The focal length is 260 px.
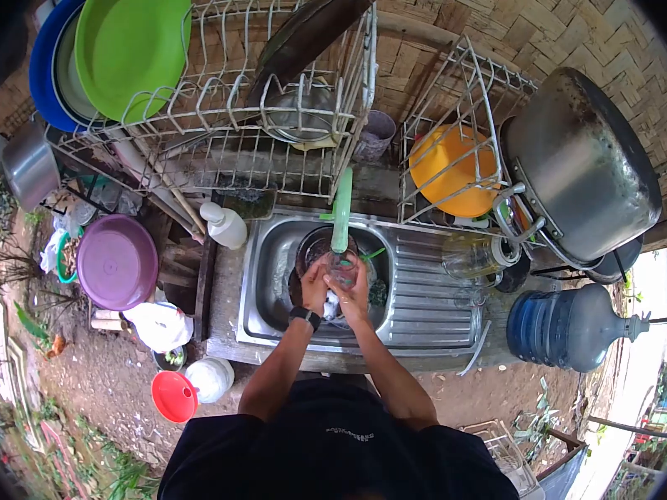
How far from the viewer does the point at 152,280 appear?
853mm

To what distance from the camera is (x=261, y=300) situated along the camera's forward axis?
28.97 inches

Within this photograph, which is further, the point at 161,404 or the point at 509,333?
the point at 161,404

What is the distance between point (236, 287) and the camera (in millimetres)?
684

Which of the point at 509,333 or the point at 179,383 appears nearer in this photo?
the point at 509,333

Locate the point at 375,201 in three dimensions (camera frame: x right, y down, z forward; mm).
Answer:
(130, -150, 775)

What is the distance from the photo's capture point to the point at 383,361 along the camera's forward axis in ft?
1.482

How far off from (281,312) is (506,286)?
753 millimetres

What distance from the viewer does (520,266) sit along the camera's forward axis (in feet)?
2.314

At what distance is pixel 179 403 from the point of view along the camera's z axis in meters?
0.920

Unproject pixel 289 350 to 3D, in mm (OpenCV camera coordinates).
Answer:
(-81, 184, 438)

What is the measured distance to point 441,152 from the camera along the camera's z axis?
0.405 metres

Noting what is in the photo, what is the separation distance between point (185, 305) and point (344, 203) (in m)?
1.218

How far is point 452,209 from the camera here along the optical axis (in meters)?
0.461

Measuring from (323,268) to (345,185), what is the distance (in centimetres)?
21.3

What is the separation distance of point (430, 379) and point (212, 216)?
5.409 feet

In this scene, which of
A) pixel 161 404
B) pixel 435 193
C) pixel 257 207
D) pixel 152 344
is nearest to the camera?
pixel 435 193

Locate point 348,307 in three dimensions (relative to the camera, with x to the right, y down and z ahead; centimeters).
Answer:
(3.0, 11.7, 51.8)

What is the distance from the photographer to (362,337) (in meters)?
0.491

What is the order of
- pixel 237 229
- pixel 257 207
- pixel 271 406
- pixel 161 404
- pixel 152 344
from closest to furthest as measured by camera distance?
pixel 271 406 < pixel 237 229 < pixel 257 207 < pixel 161 404 < pixel 152 344

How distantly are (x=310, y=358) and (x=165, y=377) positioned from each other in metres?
0.812

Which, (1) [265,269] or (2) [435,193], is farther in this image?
(1) [265,269]

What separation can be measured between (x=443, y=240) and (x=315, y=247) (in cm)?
40.6
